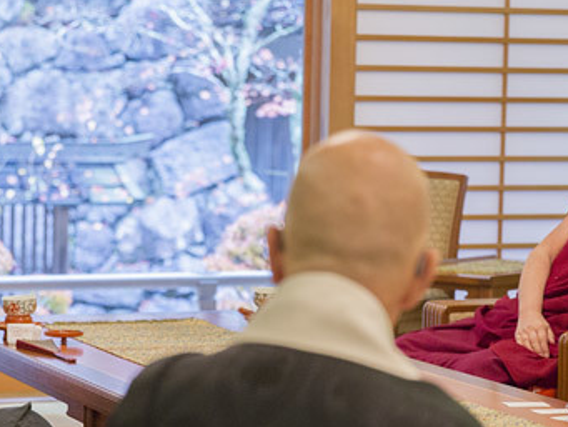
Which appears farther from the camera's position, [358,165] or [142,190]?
[142,190]

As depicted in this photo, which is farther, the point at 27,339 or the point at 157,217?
the point at 157,217

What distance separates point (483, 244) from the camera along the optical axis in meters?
5.95

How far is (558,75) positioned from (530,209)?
561mm

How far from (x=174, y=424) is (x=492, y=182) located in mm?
4940

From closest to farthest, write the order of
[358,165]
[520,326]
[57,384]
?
[358,165], [57,384], [520,326]

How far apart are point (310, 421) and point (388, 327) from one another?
106mm

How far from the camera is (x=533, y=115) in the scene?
5963 mm

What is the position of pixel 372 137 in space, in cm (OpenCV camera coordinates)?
(7, -6, 114)

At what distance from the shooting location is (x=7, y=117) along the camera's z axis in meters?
5.49

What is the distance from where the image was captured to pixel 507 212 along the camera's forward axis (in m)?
5.99

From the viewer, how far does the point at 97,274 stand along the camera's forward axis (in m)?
5.67

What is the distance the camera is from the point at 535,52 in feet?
19.4

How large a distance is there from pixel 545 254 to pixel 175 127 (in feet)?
6.96

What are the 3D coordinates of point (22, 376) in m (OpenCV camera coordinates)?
(-0.59, 0.37, 3.18)

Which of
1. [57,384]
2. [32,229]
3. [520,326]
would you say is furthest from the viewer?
[32,229]

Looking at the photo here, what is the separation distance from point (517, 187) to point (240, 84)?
122cm

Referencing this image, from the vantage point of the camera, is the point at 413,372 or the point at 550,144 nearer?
the point at 413,372

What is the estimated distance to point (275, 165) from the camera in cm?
591

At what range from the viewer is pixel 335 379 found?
3.56ft

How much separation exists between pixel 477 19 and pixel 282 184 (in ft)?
3.39

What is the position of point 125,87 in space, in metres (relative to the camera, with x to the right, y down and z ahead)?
(-0.63, -0.50, 5.64)

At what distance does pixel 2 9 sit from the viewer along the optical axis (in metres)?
5.42
